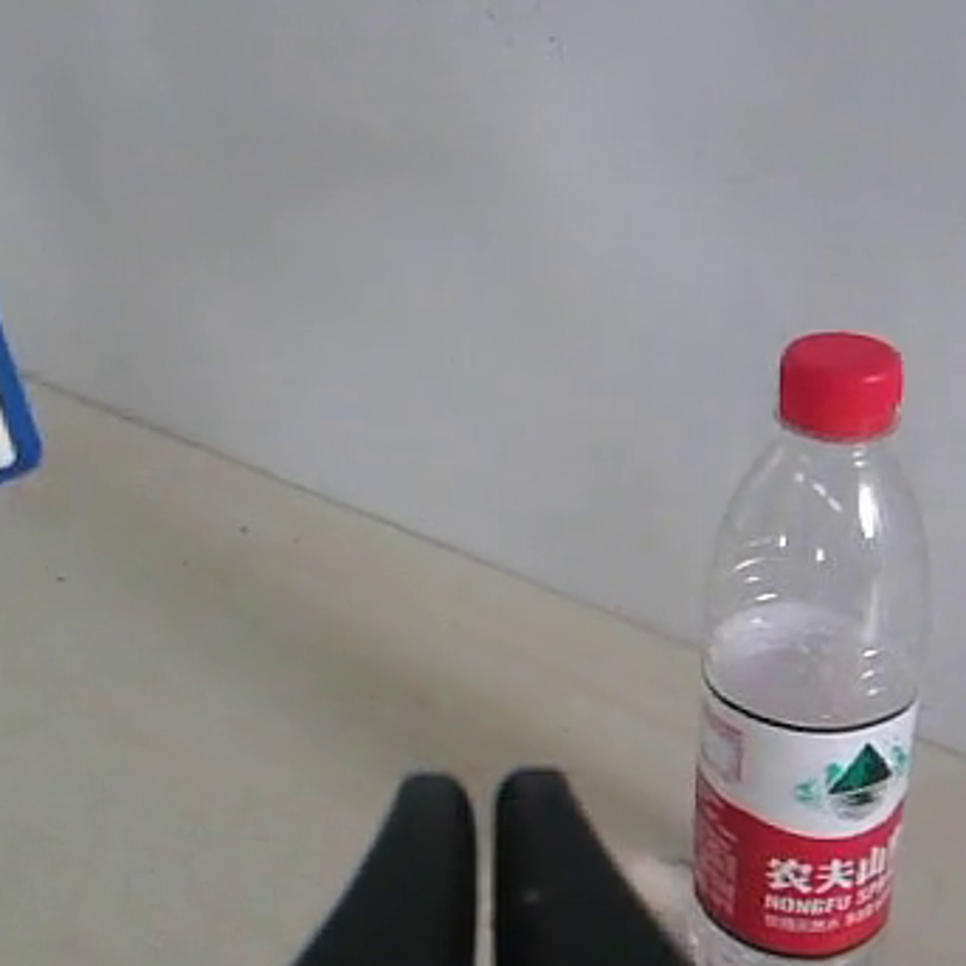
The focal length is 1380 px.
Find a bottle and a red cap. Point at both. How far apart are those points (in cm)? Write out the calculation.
Bottle: pixel (820, 581), depth ≈ 39.9 cm
Red cap: pixel (840, 378), depth ≈ 37.3 cm
Offset across the image ≈ 5.6 cm
Depth offset = 39.9 - 37.3 = 2.6 cm
Distance = √(offset across the image² + depth offset²) = √(5.6² + 2.6²) = 6.2 cm
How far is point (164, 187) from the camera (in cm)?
76.4
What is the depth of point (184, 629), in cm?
67.6
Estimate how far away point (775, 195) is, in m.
0.531
